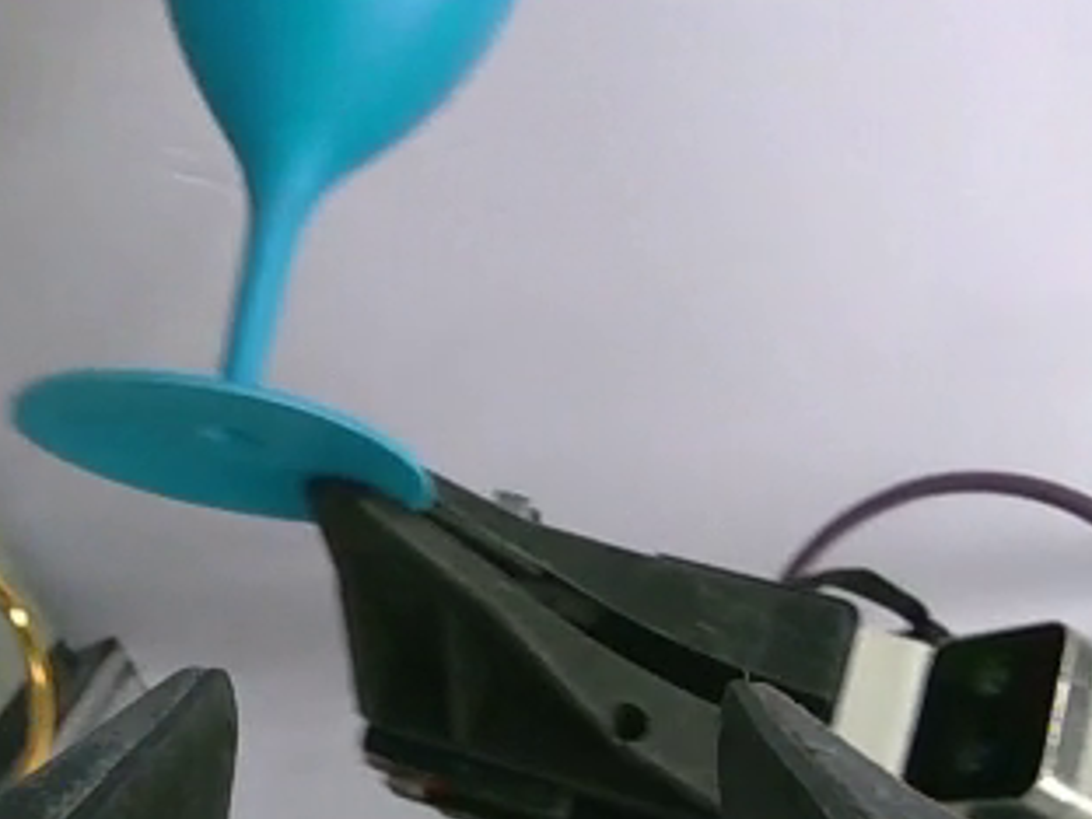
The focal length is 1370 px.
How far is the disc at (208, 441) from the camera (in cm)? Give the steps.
Real size ≈ 7.6 cm
Opposite edges: (15, 400), (433, 490)
Apparent size = √((433 − 15)² + (490 − 400)²) = 428 px
Depth = focal length × real size / apparent size = 1370 × 7.6 / 428 = 24.3 cm
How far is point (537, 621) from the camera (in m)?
0.275
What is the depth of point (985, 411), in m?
0.853
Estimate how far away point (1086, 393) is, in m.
0.850
